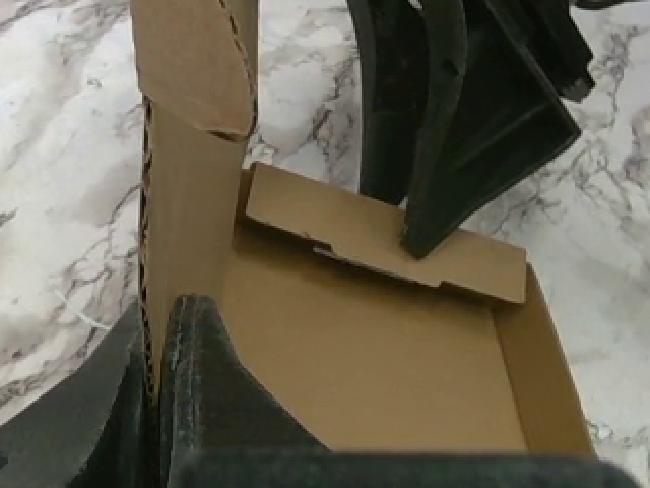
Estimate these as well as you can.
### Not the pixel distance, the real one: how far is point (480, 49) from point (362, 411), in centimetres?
Approx. 14.0 cm.

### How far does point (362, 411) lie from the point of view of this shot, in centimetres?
Approx. 30.9 cm.

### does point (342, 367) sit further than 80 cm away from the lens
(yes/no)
No.

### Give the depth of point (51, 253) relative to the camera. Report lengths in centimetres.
Approx. 35.1 cm.

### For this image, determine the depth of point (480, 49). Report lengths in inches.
Approx. 11.6 in.

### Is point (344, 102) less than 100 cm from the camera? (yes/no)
Yes.

